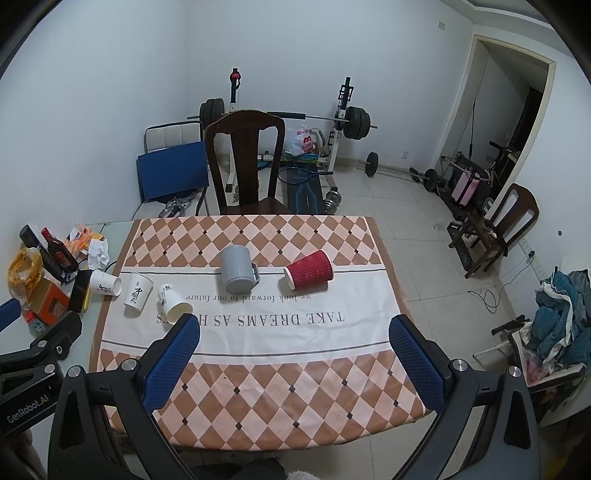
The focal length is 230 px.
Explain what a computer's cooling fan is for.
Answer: It moves air over or away from hot components so they don't overheat.
distance from camera to the grey mug @ (238, 274)? Use a full sentence.
Answer: Measured from the camera, the grey mug @ (238, 274) is 53.8 centimetres away.
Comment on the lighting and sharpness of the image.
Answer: The room is lit by soft, fairly even light, and most of the scene is reasonably sharp.
Which is closer: the spot at pixel (195, 313), the spot at pixel (225, 219)? Use a full sentence.
Answer: Of the spot at pixel (225, 219) and the spot at pixel (195, 313), the one nearer the lens is the spot at pixel (195, 313).
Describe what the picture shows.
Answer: A robot's dark grippers with blue pads reach over a table with a diamond-patterned cloth holding several cups, in a white-walled room with wooden chairs and barbells.
Please tell me the depth of the spot at pixel (152, 93) as seen from the camera. Use a full sentence.
Answer: The z-distance from the camera to the spot at pixel (152, 93) is 102.3 centimetres.
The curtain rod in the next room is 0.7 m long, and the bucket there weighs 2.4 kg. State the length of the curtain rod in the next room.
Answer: 0.7 m
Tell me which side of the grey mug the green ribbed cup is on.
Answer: The ribbed cup is red, not green, and it lies to the right of the grey mug.
When you look at this photo, can you tell me which of the two, the red ribbed paper cup @ (309, 274) or the white cup @ (174, 304), is positioned farther away from the camera that took it? Use a full sentence.
Answer: Given the red ribbed paper cup @ (309, 274) and the white cup @ (174, 304), the farther one from the lens is the red ribbed paper cup.
